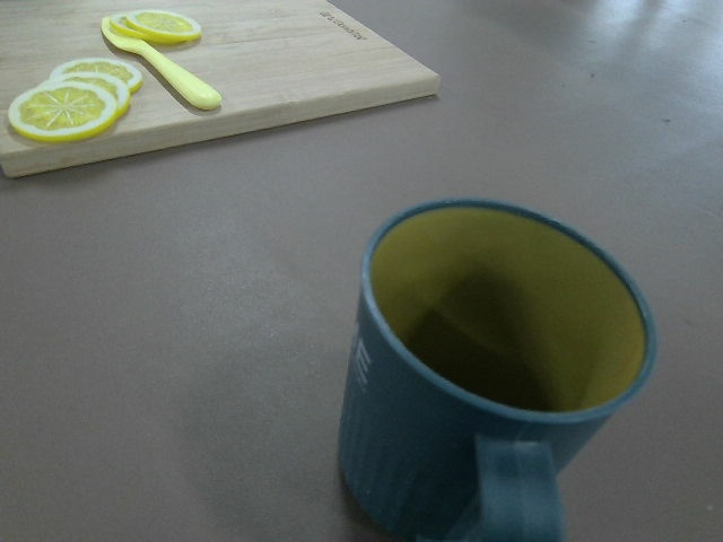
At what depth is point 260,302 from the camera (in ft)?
0.84

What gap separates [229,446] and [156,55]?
302 mm

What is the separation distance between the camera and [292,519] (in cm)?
18.6

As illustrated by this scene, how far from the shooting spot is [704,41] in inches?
27.25

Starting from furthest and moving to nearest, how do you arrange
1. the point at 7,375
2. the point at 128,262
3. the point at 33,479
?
the point at 128,262 → the point at 7,375 → the point at 33,479

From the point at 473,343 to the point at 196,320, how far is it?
127 millimetres

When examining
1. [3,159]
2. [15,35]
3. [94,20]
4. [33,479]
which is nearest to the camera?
[33,479]

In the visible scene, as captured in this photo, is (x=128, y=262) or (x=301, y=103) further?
(x=301, y=103)

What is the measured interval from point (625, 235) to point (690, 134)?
0.674 ft

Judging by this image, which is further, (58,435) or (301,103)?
(301,103)

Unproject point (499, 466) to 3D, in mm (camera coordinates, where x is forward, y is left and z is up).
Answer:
(118, -31, -43)

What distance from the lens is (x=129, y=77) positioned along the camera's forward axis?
36.0cm

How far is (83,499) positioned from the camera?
18.1 centimetres

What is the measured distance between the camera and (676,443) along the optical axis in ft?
0.76

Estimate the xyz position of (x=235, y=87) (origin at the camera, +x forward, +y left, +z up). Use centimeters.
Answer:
(37.9, 9.1, 13.5)

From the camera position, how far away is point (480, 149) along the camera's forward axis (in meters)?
0.40

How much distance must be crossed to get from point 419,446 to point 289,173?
23.8 centimetres

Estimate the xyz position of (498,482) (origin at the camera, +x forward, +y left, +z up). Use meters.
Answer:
(0.115, -0.030, -0.046)

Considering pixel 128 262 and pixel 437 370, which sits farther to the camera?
pixel 128 262

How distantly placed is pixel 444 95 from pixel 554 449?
0.39m

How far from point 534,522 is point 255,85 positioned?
0.35 m

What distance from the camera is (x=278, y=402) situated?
218mm

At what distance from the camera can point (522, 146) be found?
0.41 metres
